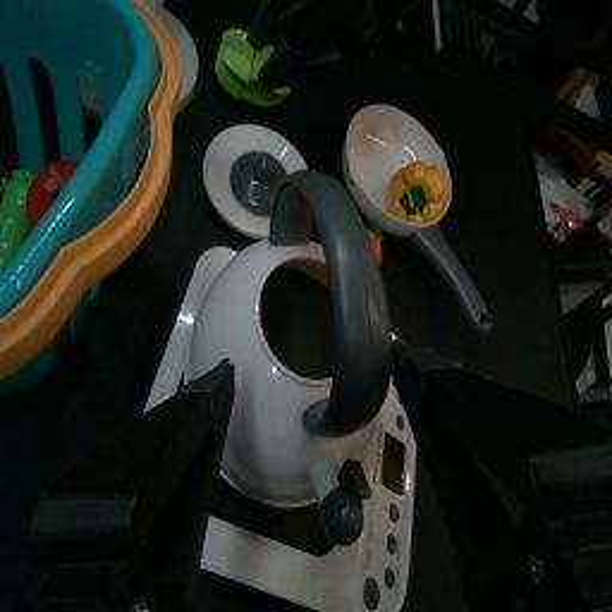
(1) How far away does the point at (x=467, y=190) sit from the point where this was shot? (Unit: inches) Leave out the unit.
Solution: 17.5
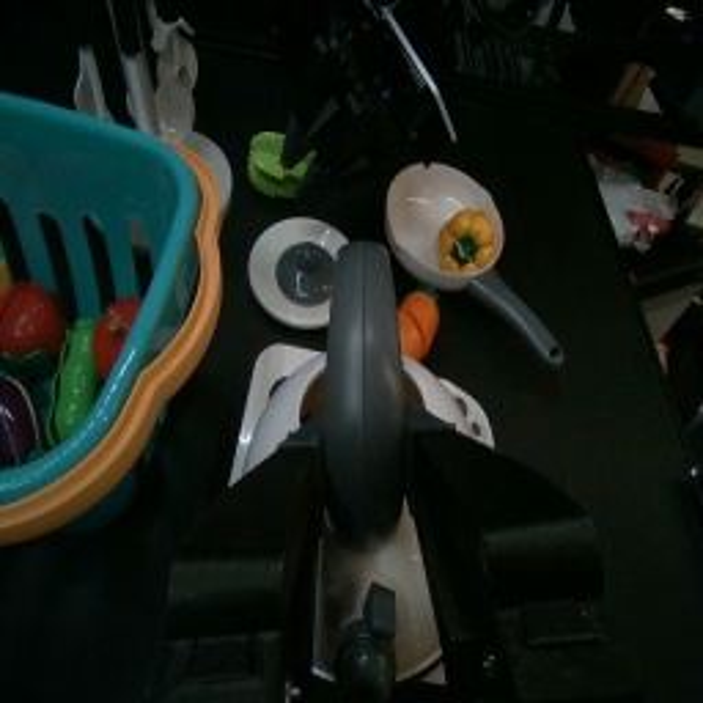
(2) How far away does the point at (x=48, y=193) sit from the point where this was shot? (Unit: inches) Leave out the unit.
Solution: 10.9
